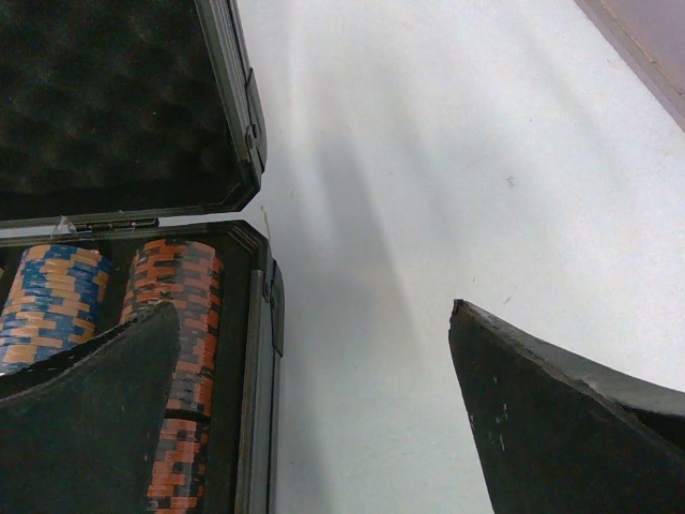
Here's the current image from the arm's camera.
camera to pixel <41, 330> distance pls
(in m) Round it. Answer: About 0.16 m from the camera.
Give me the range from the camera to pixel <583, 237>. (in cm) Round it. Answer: 25 cm, roughly.
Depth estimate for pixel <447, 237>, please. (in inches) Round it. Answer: The depth is 10 in.
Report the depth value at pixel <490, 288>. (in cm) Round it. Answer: Depth: 24 cm.
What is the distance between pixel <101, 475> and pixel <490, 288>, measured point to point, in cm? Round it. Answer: Estimated: 19 cm.
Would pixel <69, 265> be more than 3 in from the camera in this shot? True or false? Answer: True.
